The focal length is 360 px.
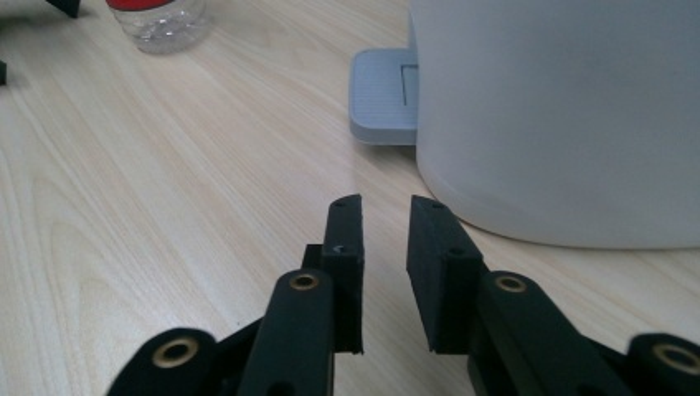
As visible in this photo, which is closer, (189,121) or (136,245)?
(136,245)

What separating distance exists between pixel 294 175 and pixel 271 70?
0.100m

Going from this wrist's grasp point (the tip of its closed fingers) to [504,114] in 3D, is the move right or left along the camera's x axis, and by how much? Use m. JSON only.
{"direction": "right", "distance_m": 0.044}

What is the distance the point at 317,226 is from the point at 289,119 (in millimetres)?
80

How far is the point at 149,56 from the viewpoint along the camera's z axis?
0.269 metres

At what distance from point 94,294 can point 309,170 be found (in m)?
0.112

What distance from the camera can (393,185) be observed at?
0.601 feet

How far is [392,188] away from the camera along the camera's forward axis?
0.182 meters

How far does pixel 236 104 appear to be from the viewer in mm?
229

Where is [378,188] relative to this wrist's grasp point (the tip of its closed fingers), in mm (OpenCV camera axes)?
(6, -11, 70)

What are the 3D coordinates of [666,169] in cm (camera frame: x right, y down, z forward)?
(10.9, -1.0, 12.2)

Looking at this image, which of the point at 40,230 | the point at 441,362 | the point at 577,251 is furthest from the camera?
the point at 40,230

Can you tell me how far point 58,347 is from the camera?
143 mm

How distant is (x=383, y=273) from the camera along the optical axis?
15.5 cm

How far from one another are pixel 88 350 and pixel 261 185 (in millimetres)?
100

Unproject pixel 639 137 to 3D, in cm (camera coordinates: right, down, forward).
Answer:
(9.4, -1.9, 11.5)

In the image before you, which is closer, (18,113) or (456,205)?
(456,205)

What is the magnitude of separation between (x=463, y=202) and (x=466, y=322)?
0.293 ft

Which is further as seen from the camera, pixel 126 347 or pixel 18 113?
pixel 18 113

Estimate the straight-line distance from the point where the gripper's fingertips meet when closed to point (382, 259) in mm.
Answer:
51

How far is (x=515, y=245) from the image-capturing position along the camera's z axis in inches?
6.29

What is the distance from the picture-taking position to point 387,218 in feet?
0.563

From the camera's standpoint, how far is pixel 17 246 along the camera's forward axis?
173 mm

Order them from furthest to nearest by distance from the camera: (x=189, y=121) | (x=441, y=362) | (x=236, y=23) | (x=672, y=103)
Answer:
(x=236, y=23)
(x=189, y=121)
(x=441, y=362)
(x=672, y=103)

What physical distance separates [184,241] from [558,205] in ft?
0.538

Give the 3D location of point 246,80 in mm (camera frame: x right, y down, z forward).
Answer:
(-70, -80, 243)

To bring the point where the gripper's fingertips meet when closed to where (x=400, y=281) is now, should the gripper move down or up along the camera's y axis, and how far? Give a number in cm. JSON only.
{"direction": "down", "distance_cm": 2.9}
